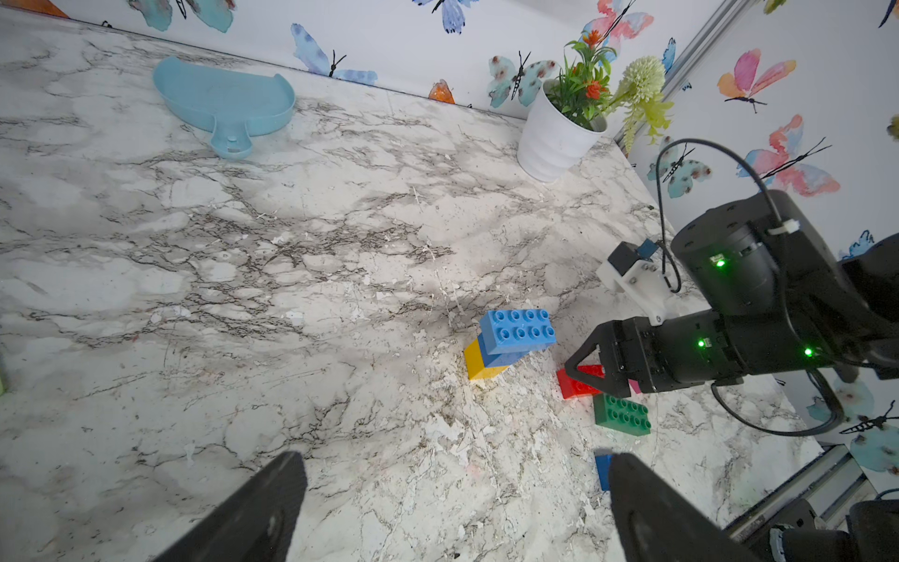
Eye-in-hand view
With x growing to the right, is centre_x minus the green brick near [623, 413]'s x less than zero?
Yes
In a right-to-left scan of the image, is the green brick near [623, 413] met before or after the midpoint?
Before
